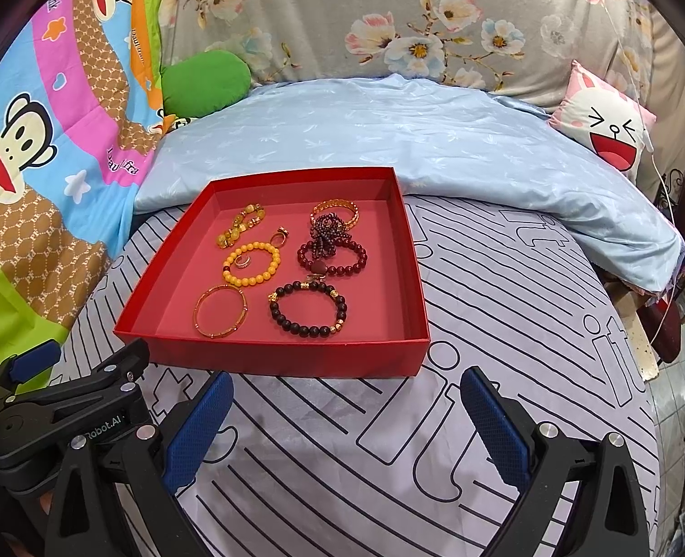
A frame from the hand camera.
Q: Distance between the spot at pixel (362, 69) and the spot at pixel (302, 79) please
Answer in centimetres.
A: Best guess: 22.9 centimetres.
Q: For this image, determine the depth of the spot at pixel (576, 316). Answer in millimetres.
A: The spot at pixel (576, 316) sits about 211 millimetres away.
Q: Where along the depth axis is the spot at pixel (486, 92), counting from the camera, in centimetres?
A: Estimated at 81.5 centimetres.
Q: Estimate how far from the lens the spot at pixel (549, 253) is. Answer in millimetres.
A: 278 millimetres from the camera.
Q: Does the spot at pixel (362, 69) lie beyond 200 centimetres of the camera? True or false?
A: False
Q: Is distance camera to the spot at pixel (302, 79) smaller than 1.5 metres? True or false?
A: True
